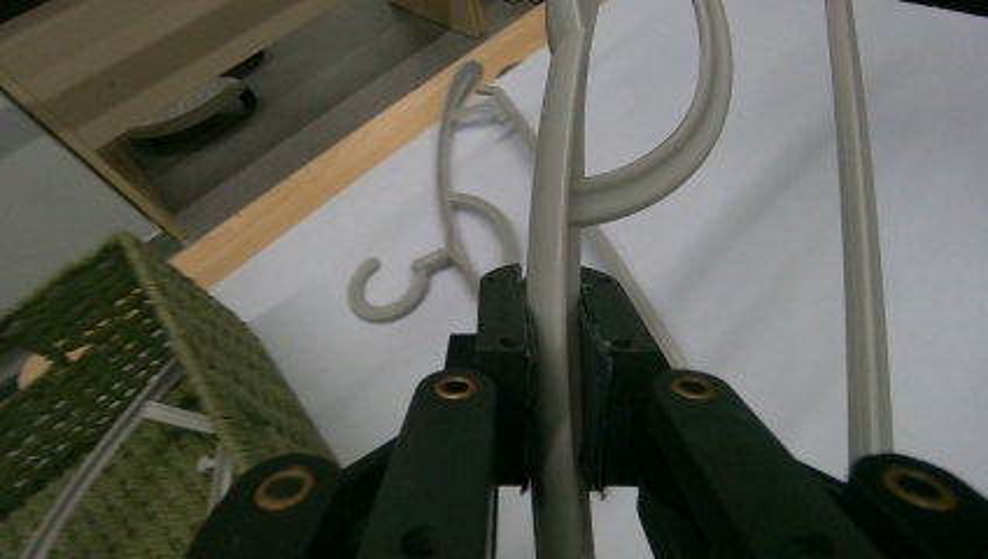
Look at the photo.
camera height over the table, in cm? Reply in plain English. The camera is 29.8 centimetres above the table.
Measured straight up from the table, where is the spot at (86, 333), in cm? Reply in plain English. Relative to the table, the height of the spot at (86, 333) is 7.7 centimetres.
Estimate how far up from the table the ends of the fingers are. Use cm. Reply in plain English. To bring its tips level with the table, the hand must descend 20.1 centimetres.
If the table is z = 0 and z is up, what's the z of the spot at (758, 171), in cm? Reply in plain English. Measured up from the table, the spot at (758, 171) is at 0.0 centimetres.
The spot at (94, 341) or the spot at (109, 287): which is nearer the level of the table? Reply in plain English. Of the spot at (94, 341) and the spot at (109, 287), the spot at (94, 341) is lower.
